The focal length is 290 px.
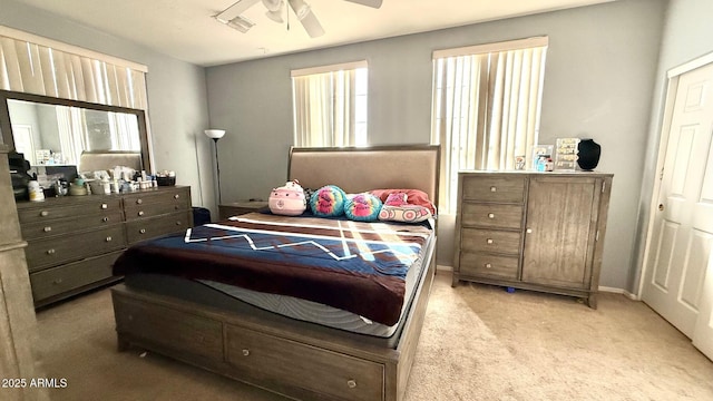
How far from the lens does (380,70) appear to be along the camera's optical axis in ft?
11.4

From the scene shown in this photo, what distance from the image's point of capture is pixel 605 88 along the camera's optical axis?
2709 mm

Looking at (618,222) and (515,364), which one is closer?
(515,364)

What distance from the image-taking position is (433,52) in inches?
126

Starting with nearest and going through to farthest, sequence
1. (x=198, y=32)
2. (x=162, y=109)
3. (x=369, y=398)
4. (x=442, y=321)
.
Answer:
(x=369, y=398) → (x=442, y=321) → (x=198, y=32) → (x=162, y=109)

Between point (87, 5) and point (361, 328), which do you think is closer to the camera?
point (361, 328)

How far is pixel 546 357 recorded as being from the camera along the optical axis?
195 centimetres

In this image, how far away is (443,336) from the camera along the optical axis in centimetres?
217

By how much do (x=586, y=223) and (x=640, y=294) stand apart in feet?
3.03

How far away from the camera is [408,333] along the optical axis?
4.82ft

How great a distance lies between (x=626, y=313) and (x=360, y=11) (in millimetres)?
3608

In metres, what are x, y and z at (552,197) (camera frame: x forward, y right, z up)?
(2.60, 1.77, 0.03)

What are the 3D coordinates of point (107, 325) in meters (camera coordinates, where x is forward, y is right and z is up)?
(2.31, -2.00, -1.01)

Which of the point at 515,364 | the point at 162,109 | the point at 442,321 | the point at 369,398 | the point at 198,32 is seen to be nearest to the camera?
the point at 369,398

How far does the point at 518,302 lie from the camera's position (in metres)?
2.68

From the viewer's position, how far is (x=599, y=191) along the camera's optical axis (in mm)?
2463

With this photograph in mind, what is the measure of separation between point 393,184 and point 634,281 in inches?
97.4

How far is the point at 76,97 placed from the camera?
3.01m

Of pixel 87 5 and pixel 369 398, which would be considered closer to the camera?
pixel 369 398

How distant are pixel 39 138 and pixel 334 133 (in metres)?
2.95

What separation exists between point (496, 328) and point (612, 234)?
166 centimetres

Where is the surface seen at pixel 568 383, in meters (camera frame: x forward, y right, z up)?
(1.71, 1.27, -1.09)

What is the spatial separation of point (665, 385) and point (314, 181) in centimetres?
340
